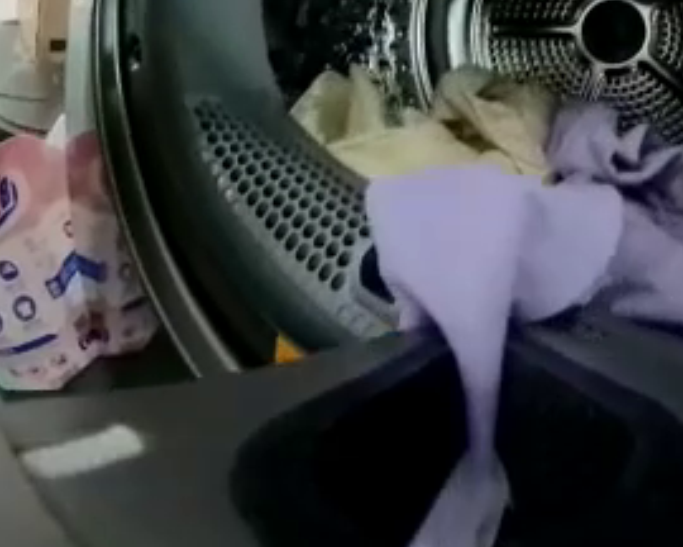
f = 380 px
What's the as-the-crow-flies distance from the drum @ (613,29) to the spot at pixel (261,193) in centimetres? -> It comes to 51.3 cm.
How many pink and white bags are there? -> One
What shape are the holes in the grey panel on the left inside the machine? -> Round or oval
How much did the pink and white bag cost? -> I can't tell the bag's price from the photo.
